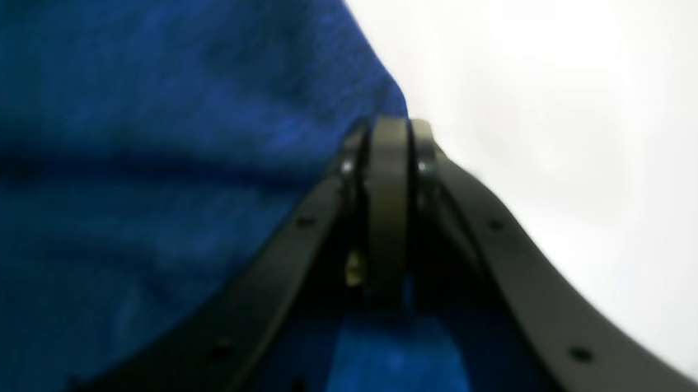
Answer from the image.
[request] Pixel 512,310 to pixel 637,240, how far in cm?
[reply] I get 8.7cm.
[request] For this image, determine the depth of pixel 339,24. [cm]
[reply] 11.4cm from the camera.
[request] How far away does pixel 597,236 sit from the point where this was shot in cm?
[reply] 12.3cm, roughly.
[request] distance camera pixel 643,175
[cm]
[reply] Estimated at 12.0cm.
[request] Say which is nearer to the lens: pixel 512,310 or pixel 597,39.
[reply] Pixel 512,310, it seems.
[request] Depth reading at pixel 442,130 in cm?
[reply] Pixel 442,130 sits about 11.9cm away.
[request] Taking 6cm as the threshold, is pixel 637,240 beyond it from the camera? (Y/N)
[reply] Y.
